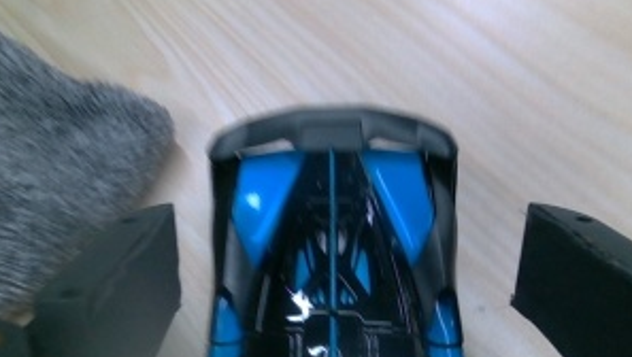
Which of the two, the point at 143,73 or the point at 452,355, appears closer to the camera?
the point at 452,355

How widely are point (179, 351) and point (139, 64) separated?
0.120 metres

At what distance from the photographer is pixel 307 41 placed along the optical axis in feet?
0.642

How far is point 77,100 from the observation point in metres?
0.164

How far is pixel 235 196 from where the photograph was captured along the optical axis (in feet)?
0.404

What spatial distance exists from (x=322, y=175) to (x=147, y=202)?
70mm

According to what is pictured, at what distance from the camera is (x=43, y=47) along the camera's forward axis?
0.201 m

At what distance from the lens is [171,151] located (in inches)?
6.69

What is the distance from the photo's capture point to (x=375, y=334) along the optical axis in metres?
0.106

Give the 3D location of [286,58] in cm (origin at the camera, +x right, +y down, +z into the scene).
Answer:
(-1.2, -4.9, 19.2)

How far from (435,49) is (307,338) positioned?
0.133m

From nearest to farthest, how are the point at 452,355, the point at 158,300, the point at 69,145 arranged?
the point at 158,300, the point at 452,355, the point at 69,145

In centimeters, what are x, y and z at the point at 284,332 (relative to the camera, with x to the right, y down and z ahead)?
(-0.8, 3.6, 10.7)

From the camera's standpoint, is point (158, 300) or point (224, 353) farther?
point (224, 353)

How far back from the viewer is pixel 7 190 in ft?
0.489

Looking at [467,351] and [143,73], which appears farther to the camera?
[143,73]

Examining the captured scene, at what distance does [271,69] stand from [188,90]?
3.4cm

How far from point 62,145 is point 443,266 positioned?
5.18 inches

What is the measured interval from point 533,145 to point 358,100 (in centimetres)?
6.5

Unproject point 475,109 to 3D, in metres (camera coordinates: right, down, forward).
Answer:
(0.059, -0.026, 0.174)

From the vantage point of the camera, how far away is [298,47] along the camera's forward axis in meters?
0.194

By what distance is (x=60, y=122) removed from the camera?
0.531 ft

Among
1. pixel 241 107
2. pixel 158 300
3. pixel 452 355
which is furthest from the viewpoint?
pixel 241 107
